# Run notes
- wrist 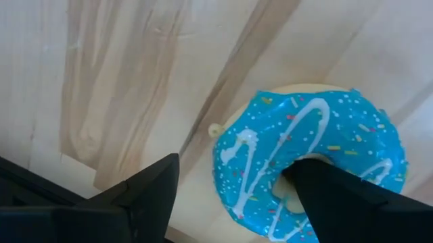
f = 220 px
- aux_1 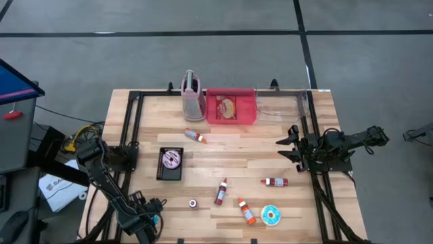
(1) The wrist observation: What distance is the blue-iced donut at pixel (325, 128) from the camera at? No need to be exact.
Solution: Looks like 3in.
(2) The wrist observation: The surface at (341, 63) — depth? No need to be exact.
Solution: Close to 4in.
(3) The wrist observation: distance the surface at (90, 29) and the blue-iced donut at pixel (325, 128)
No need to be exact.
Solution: roughly 5in
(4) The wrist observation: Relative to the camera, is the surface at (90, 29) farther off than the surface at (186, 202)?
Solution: No.
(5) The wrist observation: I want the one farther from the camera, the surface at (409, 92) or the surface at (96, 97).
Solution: the surface at (96, 97)
